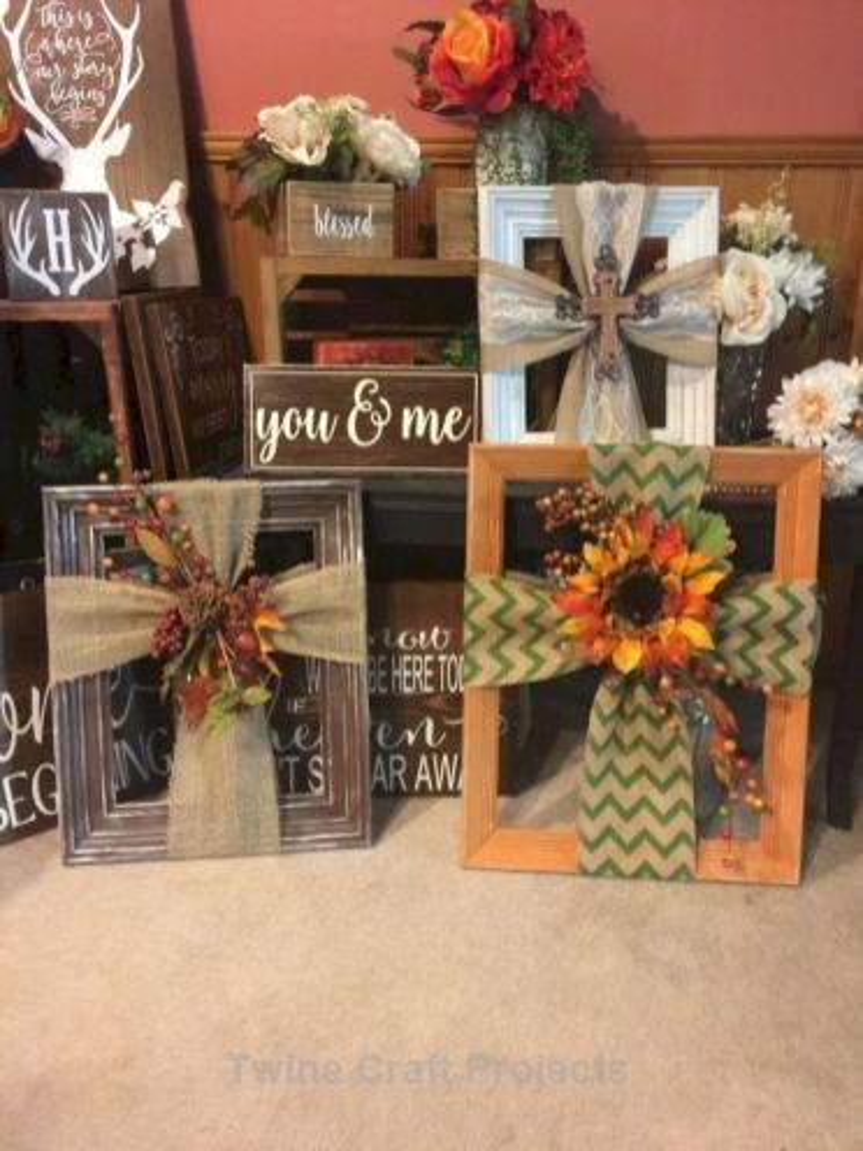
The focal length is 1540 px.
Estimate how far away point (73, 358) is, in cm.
231.4
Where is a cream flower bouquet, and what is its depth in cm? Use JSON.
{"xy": [321, 151], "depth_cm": 206.6}
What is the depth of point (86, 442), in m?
2.184
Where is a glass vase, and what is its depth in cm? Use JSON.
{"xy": [738, 391], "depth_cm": 212.6}
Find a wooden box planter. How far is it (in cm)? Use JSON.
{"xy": [337, 219], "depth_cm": 209.1}
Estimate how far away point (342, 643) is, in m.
1.997
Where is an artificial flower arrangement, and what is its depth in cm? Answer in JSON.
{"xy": [655, 613], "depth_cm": 190.7}
